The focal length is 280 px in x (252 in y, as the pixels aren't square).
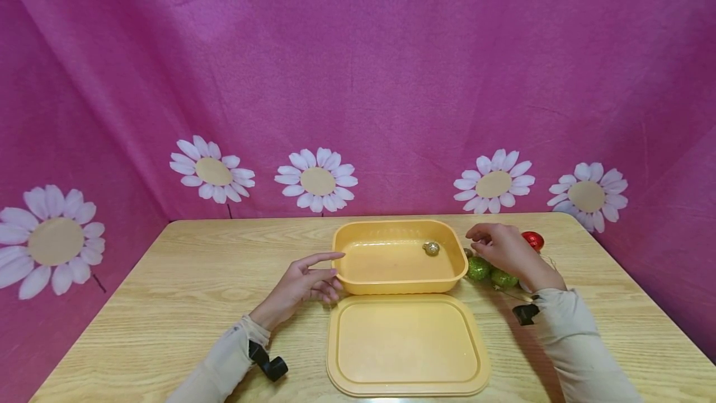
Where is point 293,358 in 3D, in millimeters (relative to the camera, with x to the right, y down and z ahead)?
(-94, 271, 436)

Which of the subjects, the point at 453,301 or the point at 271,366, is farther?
the point at 453,301

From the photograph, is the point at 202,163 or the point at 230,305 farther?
the point at 202,163

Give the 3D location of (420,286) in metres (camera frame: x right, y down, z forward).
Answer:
(0.122, 0.170, 0.511)

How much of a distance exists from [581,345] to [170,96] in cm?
73.8

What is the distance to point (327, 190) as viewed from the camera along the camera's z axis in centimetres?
65.1

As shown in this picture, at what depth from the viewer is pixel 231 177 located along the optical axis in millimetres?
623

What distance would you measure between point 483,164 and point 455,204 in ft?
0.408

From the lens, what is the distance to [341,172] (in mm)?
615

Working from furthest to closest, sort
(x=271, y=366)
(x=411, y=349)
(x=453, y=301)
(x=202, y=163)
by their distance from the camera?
(x=202, y=163)
(x=453, y=301)
(x=411, y=349)
(x=271, y=366)

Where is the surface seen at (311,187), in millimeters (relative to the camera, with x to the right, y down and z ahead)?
(-97, -38, 648)

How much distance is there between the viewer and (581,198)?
0.647 meters

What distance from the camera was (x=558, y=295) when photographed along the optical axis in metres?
0.366

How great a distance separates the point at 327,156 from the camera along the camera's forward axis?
596mm

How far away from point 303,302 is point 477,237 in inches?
13.96

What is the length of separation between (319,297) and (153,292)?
0.324m

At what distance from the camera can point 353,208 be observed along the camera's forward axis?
68.5cm

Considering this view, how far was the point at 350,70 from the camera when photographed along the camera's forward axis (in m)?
0.481

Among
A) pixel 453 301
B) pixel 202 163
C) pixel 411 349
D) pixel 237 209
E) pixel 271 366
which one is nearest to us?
pixel 271 366

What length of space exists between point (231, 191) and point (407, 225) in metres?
0.412

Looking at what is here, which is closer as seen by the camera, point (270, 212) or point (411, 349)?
point (411, 349)

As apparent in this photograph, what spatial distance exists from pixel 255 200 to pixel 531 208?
0.665 meters

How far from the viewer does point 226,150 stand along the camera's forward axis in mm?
565
